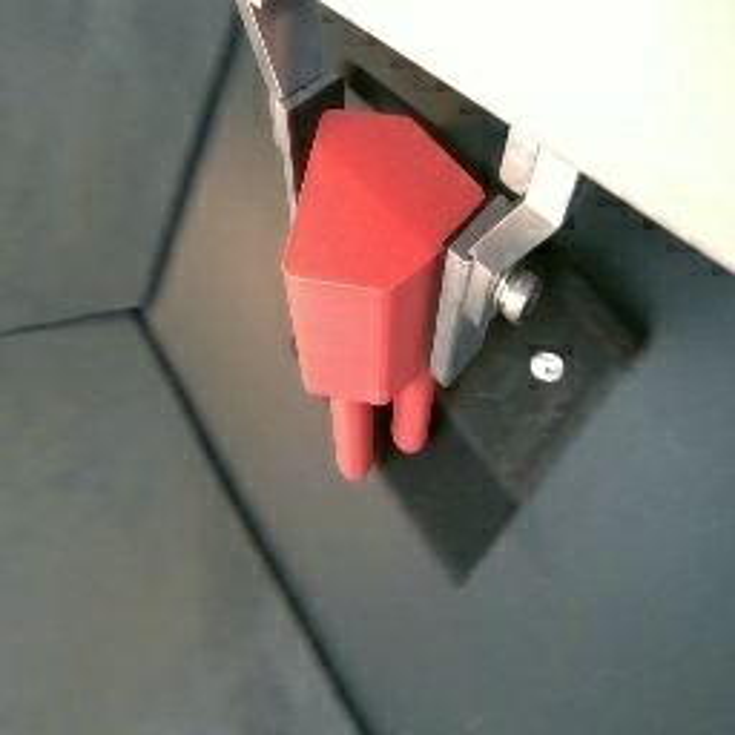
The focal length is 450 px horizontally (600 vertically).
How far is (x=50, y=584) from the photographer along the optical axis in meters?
0.297

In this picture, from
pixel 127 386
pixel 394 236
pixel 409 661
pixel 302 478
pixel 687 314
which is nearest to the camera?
pixel 394 236

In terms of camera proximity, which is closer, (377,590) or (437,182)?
(437,182)

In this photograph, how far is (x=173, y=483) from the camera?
0.320 metres

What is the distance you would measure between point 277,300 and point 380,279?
18.4cm

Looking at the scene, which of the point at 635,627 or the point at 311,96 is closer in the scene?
the point at 311,96

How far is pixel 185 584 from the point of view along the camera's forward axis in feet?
0.965

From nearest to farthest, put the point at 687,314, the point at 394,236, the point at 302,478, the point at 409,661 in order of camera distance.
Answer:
1. the point at 394,236
2. the point at 687,314
3. the point at 409,661
4. the point at 302,478

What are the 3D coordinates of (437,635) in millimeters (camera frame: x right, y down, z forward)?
(42, 108, 239)

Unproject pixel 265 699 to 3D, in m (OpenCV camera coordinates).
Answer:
(-0.057, 0.151, 0.269)

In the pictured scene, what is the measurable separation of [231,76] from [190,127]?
0.129ft

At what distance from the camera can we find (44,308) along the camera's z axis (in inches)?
14.27

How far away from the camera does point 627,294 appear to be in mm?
180

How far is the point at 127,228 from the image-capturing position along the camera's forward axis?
336mm

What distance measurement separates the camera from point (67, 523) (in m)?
0.311

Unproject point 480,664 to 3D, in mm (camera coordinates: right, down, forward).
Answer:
(62, 113, 226)

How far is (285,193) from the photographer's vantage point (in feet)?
0.909

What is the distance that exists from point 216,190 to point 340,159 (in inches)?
8.22

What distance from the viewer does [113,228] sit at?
13.20 inches

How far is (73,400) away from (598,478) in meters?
0.360

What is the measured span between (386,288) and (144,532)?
0.268 m

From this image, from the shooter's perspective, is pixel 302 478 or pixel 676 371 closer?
pixel 676 371

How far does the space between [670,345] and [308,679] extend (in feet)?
0.772
